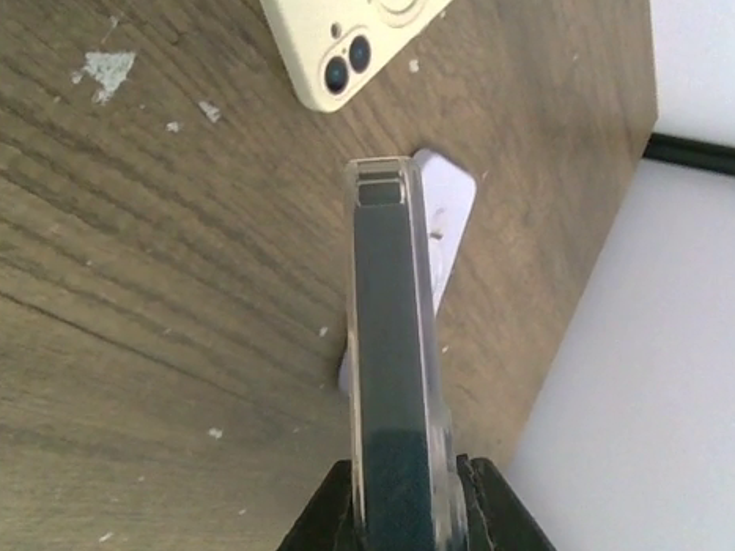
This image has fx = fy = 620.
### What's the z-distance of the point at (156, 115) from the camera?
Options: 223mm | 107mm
223mm

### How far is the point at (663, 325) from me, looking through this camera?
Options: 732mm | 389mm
732mm

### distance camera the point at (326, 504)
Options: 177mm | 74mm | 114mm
74mm

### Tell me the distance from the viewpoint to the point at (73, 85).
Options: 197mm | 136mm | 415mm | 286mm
197mm

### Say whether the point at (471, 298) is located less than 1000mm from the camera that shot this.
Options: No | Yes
Yes

